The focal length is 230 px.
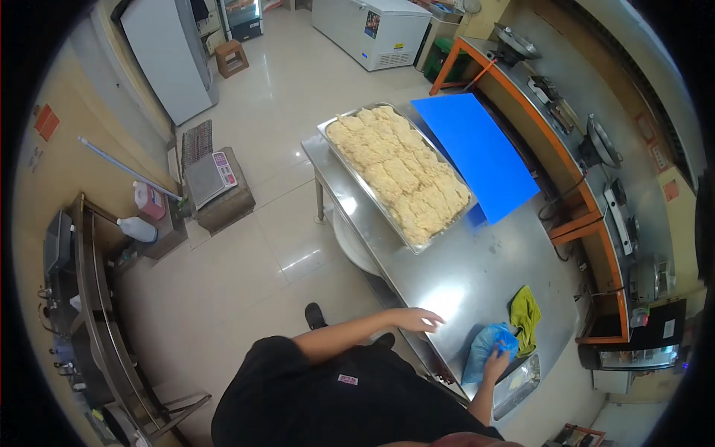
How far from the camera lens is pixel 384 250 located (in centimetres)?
75.0

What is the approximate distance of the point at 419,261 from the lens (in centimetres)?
75.2

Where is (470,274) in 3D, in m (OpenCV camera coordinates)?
(0.391, 0.174, 0.766)

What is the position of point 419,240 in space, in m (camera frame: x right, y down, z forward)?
(0.158, 0.041, 0.646)

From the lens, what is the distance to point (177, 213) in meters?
1.440

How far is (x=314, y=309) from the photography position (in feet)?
4.709

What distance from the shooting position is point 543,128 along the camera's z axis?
134.8 cm

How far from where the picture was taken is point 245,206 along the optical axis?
5.046 ft

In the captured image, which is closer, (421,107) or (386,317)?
(386,317)

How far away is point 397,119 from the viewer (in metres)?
0.777

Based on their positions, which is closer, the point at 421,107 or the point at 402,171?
the point at 402,171

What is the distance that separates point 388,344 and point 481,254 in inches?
37.75

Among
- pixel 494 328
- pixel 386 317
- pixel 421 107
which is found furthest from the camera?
pixel 421 107

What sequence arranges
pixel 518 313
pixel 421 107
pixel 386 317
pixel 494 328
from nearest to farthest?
pixel 386 317, pixel 494 328, pixel 518 313, pixel 421 107

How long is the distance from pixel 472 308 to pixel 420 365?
1.032 meters

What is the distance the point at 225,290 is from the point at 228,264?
0.199 m

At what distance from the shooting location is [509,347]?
581 mm

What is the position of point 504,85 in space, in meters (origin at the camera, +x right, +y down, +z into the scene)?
(1.241, -1.248, 1.449)

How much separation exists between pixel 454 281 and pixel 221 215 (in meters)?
1.482

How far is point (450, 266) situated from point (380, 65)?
2652 millimetres

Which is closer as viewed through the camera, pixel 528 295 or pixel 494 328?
pixel 494 328

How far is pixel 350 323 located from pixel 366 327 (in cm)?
3.6

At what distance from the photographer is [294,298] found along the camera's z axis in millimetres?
1463
